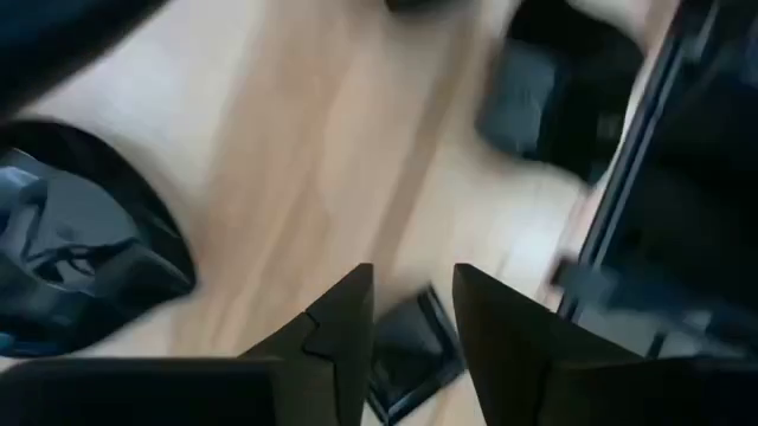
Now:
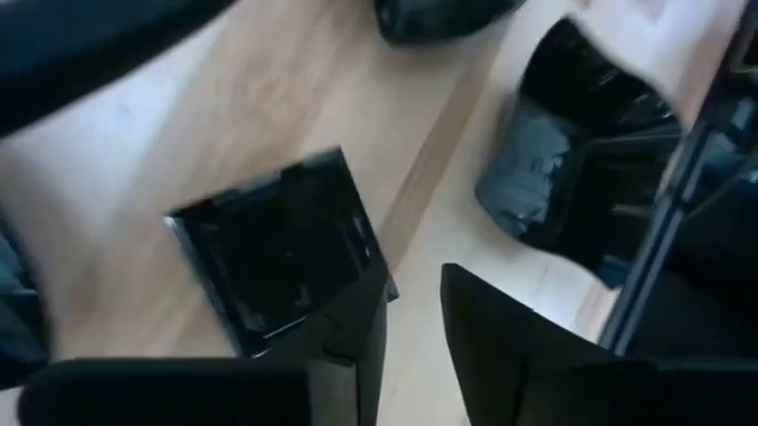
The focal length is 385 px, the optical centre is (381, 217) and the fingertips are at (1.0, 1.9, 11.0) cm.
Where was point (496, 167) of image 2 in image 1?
[490, 102]
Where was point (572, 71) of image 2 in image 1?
[554, 12]
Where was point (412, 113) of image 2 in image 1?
[416, 70]
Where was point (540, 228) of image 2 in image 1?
[534, 145]
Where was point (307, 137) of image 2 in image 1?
[334, 105]
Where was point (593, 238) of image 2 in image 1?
[580, 149]
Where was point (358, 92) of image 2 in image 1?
[372, 60]
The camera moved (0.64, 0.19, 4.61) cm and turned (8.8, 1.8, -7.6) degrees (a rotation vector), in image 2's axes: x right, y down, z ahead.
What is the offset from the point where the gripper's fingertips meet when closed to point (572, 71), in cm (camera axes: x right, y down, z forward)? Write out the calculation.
Match in image 1: (554, 12)
Lens distortion: small
With the camera's turn undone = (554, 12) rotated by (-8.8, -1.8, 7.6) degrees = (550, 106)
Shift in y = 106 - 71 = 35 px
Pixels from centre = 106 - 217 = -111 px
Depth = (focal length × move down - pixels from centre × move ahead) / shift = (385 × 0.19 - (-111) × 4.61) / 35 = (73.15 - (-511.71)) / 35 = 584.86 / 35 = 16.7 cm
Right of the camera = (x - centre x) × depth / focal length = (572 - 381) × 16.7 / 385 = 8.3 cm
Down from the camera = (y - centre y) × depth / focal length = (71 - 217) × 16.7 / 385 = -6.3 cm
Offset = (right, down, depth) - fingertips = (8.3, -6.3, 16.7) - (1.0, 1.9, 11.0) = (7.3, -8.2, 5.7) cm
Between the fingers? no
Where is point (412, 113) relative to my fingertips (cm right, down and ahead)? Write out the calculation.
Match in image 1: (416, 70)
Lens distortion: small
With the camera's turn undone = (416, 70) rotated by (-8.8, -1.8, 7.6) degrees = (417, 139)
Shift in y = 139 - 113 = 26 px
Pixels from centre = 139 - 217 = -78 px
Depth = (focal length × move down - pixels from centre × move ahead) / shift = (385 × 0.19 - (-78) × 4.61) / 26 = (73.15 - (-359.58)) / 26 = 432.73 / 26 = 16.6 cm
Right of the camera = (x - centre x) × depth / focal length = (412 - 381) × 16.6 / 385 = 1.3 cm
Down from the camera = (y - centre y) × depth / focal length = (113 - 217) × 16.6 / 385 = -4.5 cm
Offset = (right, down, depth) - fingertips = (1.3, -4.5, 16.6) - (1.0, 1.9, 11.0) = (0.3, -6.4, 5.6) cm
Between the fingers? no
